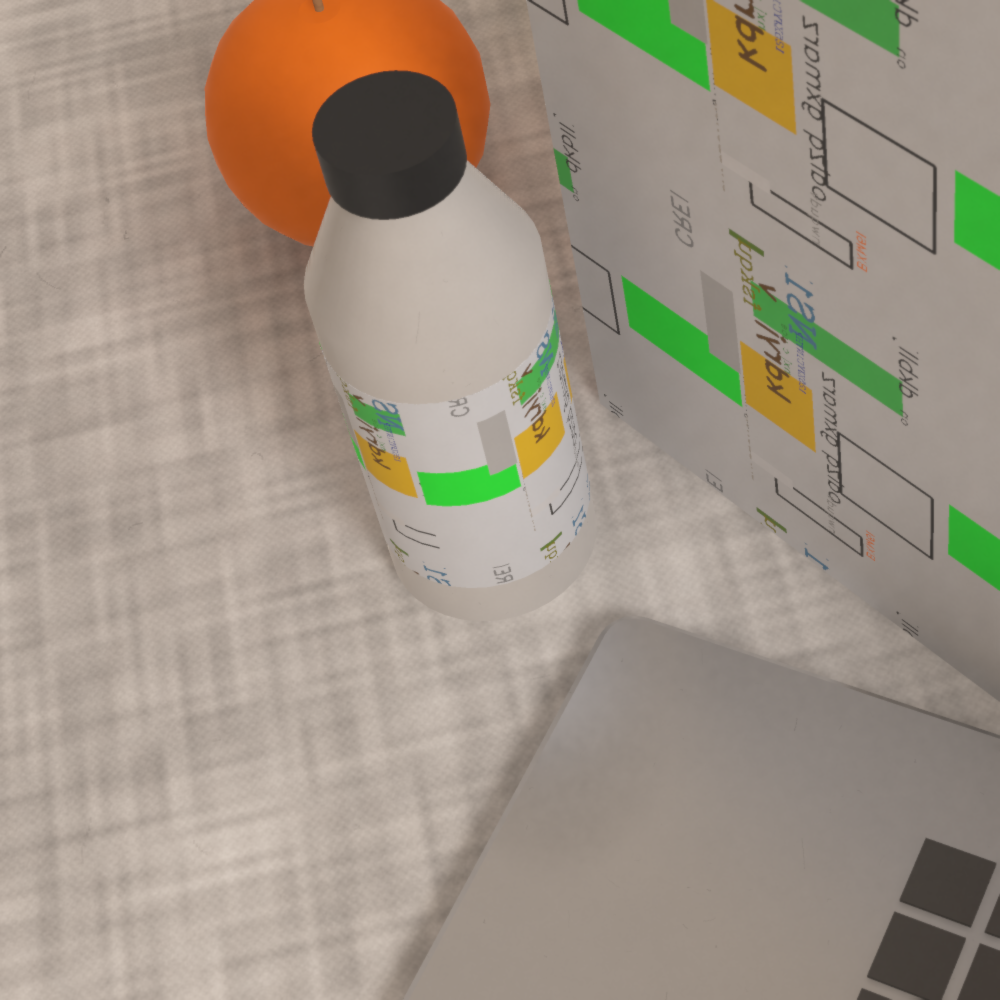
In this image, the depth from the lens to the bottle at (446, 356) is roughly 470 millimetres.
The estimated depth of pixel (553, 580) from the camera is 547 millimetres.
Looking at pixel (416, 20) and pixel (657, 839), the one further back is pixel (416, 20).
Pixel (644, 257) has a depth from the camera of 510 millimetres.
